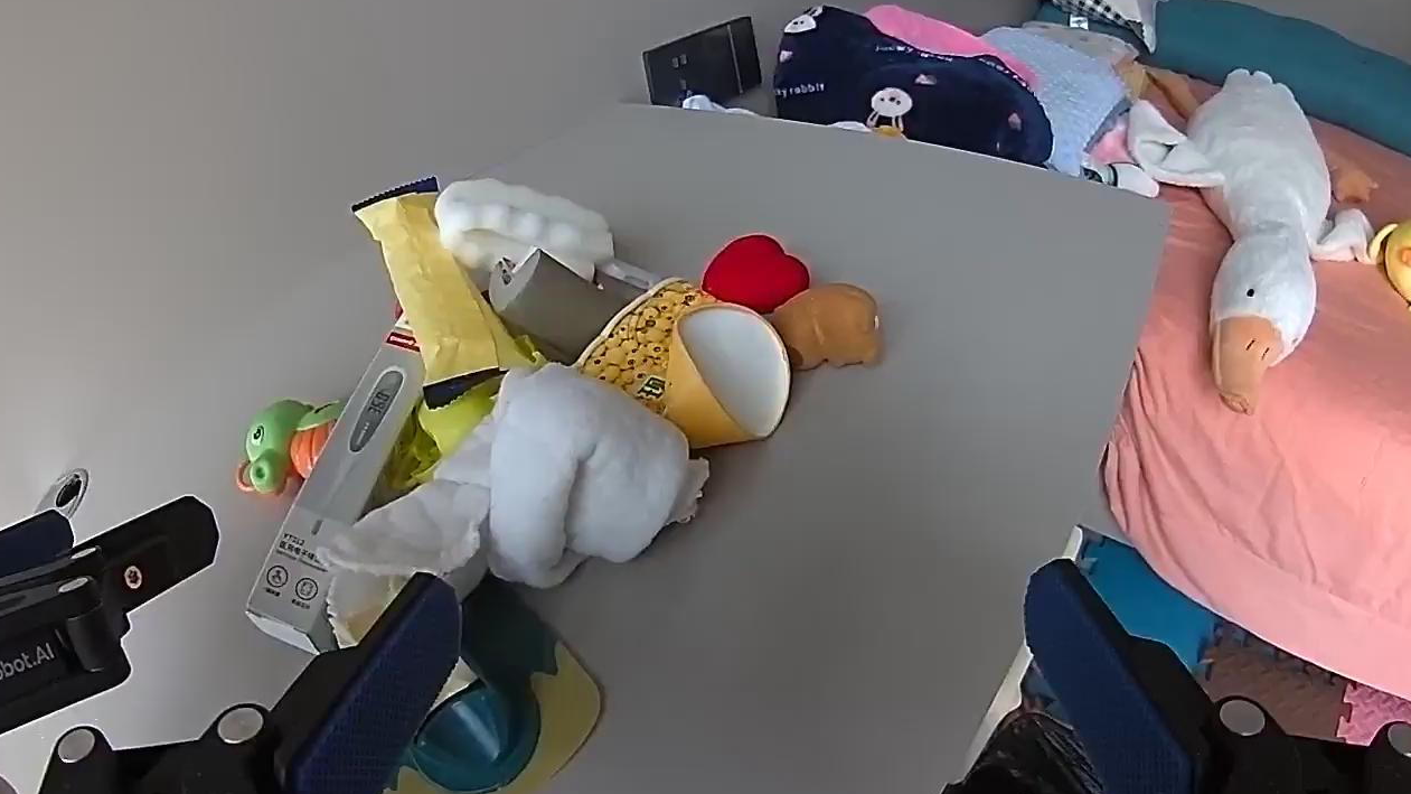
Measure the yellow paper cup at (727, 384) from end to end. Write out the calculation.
Actual size ≈ 5.1 cm
Edges: (721, 443), (736, 305)
Apparent size = √((736 − 721)² + (443 − 305)²) = 139 px
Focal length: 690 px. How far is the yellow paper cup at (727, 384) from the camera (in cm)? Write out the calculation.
Depth = focal length × actual size / apparent size = 690 × 5.1 / 139 = 25.3 cm
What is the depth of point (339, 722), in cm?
6.4
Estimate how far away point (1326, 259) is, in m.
0.746
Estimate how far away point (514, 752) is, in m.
0.171
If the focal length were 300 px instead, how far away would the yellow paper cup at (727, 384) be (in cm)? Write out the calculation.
Depth = focal length × actual size / apparent size = 300 × 5.1 / 139 = 11.0 cm
